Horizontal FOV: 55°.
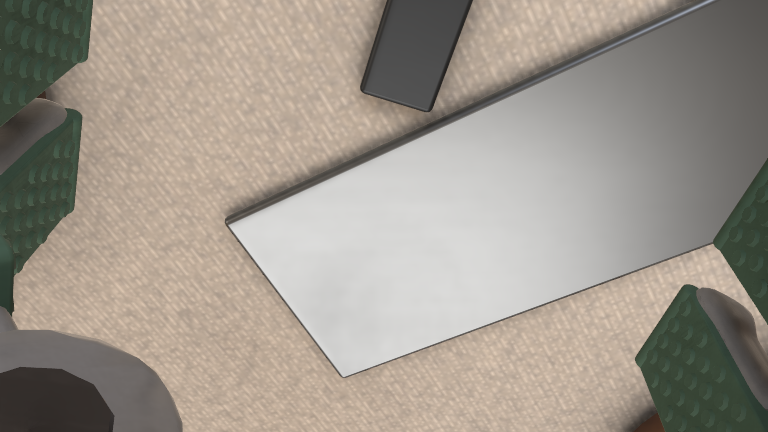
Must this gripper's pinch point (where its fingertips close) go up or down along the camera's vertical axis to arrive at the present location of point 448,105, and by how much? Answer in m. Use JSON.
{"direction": "up", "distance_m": 0.031}

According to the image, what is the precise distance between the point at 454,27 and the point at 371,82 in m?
0.03

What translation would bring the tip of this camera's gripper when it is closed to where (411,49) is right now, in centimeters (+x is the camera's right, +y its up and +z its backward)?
(0.4, 4.5, -10.0)

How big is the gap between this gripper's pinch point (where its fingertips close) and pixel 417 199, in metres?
0.13

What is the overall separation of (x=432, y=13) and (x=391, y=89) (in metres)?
0.03

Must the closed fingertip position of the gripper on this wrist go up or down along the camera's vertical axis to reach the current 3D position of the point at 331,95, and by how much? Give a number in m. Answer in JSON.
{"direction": "up", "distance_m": 0.034}

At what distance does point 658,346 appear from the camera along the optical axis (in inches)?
5.56

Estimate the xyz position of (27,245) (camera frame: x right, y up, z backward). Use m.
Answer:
(-0.057, -0.005, -0.116)

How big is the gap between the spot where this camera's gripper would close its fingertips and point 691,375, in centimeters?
6.0

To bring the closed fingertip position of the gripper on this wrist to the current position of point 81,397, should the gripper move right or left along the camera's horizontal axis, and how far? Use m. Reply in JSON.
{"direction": "left", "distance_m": 0.021}

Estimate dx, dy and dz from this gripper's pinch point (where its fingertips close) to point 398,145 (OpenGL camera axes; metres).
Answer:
(0.001, 0.017, -0.121)

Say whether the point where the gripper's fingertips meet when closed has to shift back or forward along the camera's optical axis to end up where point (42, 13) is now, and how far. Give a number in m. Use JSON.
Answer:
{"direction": "back", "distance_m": 0.032}

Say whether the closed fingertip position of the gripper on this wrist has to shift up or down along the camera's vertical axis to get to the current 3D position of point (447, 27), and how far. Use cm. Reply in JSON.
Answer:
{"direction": "up", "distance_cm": 5.1}

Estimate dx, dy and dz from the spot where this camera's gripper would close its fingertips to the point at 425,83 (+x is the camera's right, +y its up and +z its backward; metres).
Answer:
(0.009, 0.036, -0.105)

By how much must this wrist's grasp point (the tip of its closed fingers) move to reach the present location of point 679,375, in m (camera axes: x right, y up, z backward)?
(0.049, -0.035, -0.002)

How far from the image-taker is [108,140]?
259 millimetres

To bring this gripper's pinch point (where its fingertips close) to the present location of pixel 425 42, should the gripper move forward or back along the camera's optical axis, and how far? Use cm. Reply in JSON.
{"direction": "forward", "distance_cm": 9.8}

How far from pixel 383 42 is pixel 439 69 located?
2.0cm

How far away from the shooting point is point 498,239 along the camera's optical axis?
269 mm

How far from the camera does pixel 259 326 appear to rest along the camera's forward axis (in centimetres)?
30.3
